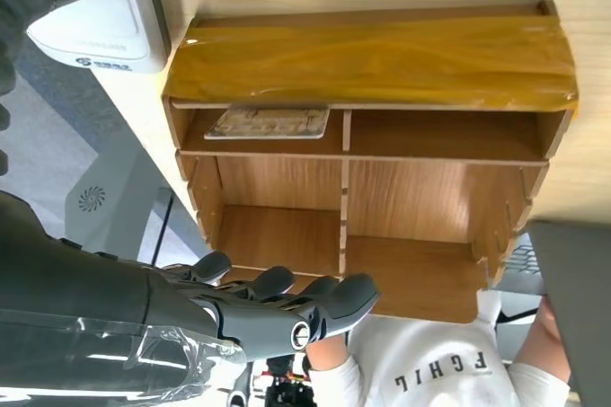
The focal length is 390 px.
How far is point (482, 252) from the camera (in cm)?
27.4
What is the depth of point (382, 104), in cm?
18.8
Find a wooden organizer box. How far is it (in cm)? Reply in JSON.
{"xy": [393, 200], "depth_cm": 28.3}
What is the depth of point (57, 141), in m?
2.007
